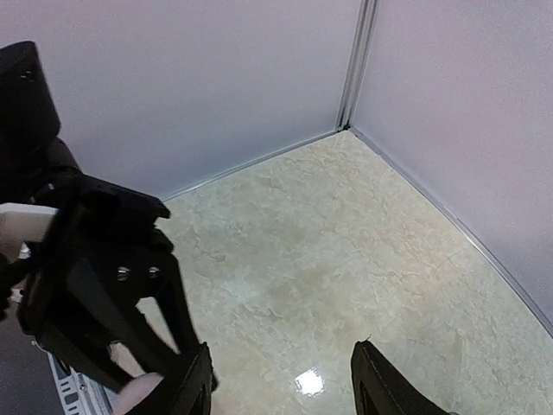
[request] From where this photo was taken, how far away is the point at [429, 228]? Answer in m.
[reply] approx. 0.572 m
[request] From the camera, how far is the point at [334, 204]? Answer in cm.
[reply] approx. 60.0 cm
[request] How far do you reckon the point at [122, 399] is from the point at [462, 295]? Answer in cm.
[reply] approx. 57.7 cm
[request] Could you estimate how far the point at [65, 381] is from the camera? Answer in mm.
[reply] approx. 331 mm
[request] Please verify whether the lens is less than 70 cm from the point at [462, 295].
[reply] yes
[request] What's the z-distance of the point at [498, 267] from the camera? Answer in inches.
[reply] approx. 20.3 in
